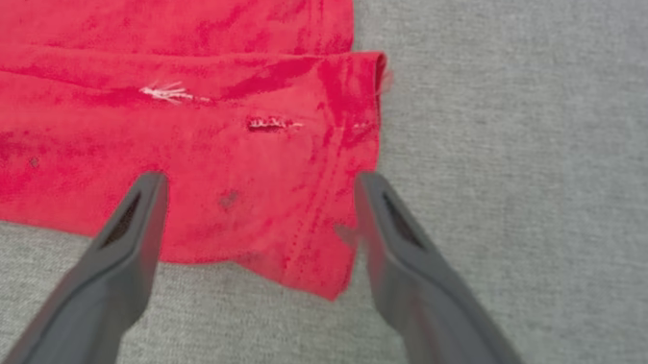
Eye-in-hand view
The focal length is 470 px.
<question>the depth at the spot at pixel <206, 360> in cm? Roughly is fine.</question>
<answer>about 15 centimeters</answer>
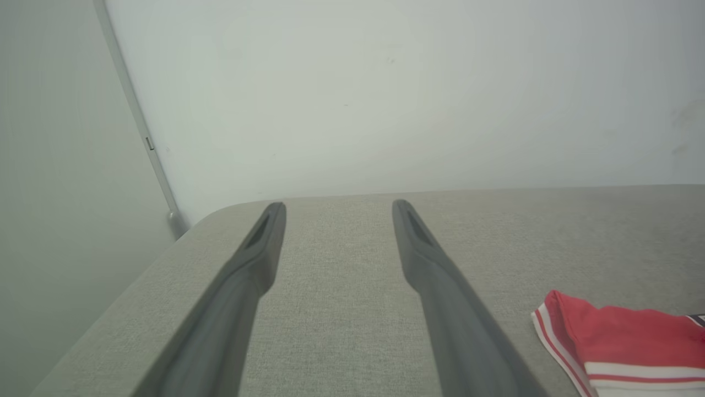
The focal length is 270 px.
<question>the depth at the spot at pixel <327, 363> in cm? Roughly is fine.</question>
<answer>about 23 centimeters</answer>
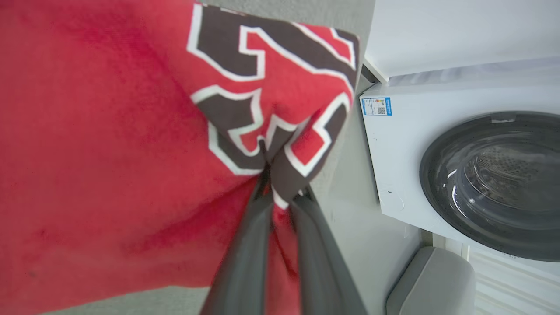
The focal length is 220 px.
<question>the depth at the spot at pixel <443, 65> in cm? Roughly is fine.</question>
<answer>about 65 centimeters</answer>
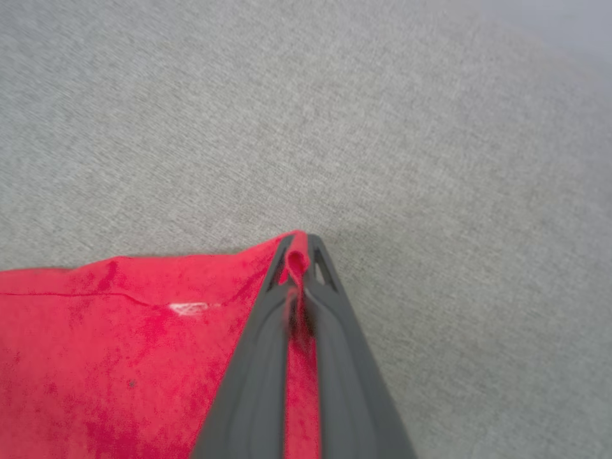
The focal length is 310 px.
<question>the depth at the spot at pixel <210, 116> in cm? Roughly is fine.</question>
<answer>about 17 centimeters</answer>
